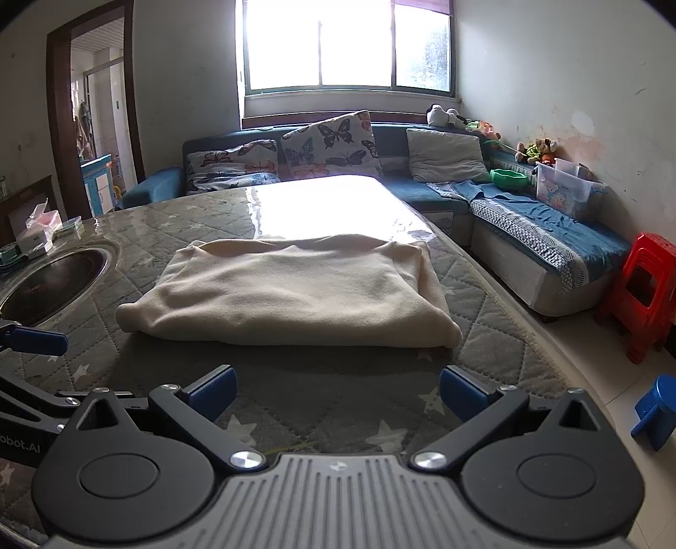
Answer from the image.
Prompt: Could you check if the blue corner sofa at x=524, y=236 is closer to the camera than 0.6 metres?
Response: No

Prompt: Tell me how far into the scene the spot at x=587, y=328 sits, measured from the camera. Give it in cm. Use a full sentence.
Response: Along the camera's viewing axis, the spot at x=587, y=328 is 118.6 centimetres out.

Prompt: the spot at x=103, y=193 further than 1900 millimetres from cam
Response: Yes

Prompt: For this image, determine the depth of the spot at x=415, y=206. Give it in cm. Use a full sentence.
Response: The z-distance from the camera to the spot at x=415, y=206 is 161.5 centimetres.

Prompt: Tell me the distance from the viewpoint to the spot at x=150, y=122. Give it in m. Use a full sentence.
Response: Along the camera's viewing axis, the spot at x=150, y=122 is 1.678 metres out.

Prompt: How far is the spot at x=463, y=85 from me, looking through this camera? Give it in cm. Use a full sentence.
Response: Looking through the camera, the spot at x=463, y=85 is about 238.9 centimetres away.

